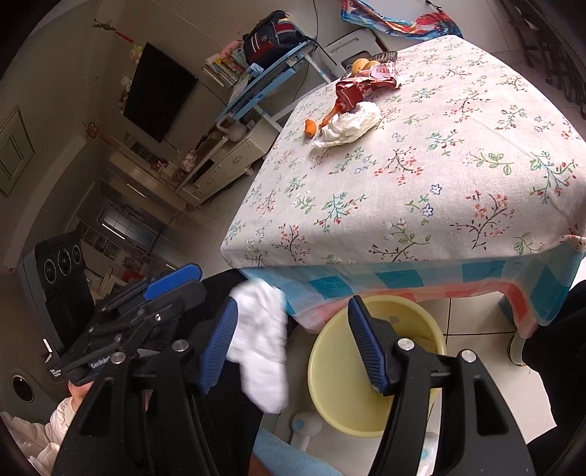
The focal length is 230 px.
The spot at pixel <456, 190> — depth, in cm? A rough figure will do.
About 13 cm.
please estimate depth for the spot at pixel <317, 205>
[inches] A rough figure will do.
It's 9 in away.
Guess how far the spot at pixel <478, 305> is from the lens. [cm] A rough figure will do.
37 cm from the camera.
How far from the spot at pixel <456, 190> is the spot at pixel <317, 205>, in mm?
Just about 143 mm.
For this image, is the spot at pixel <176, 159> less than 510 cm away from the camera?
yes
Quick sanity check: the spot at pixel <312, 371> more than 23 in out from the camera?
no
